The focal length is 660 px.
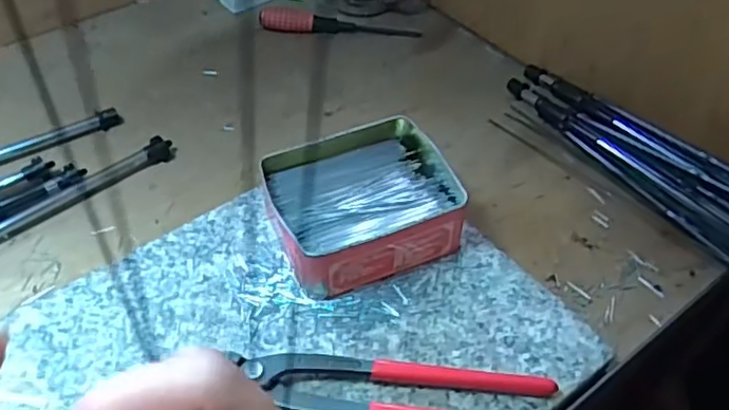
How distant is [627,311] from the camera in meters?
0.460

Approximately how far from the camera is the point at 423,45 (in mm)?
680

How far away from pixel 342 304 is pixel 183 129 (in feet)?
0.830

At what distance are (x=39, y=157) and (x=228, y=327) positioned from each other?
239 millimetres

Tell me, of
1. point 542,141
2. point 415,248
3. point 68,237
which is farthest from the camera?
point 542,141

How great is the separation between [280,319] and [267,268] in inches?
1.60

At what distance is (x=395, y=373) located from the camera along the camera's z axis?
15.51 inches

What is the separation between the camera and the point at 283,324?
42.1cm

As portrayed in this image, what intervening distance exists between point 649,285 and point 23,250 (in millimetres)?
459

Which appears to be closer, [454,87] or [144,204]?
[144,204]

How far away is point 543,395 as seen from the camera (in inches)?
15.24

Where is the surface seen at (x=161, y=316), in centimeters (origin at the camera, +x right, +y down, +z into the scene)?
(-13.2, 7.2, 42.6)

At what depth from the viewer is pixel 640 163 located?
0.529 meters

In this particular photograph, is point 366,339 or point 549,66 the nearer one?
point 366,339

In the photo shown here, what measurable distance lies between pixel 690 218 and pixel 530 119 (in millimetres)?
167

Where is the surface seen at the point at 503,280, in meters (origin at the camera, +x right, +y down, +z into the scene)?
(0.094, 0.051, 0.446)

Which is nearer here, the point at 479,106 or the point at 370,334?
the point at 370,334

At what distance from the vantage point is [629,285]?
0.479 m

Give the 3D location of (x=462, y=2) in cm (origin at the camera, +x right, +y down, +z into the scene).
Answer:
(10.1, -21.0, 68.2)

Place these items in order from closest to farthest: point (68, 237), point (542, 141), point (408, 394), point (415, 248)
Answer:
point (408, 394) < point (415, 248) < point (68, 237) < point (542, 141)

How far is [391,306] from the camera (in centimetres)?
43.0

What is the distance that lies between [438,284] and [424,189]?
69 millimetres

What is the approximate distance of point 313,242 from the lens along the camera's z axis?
43.0 cm
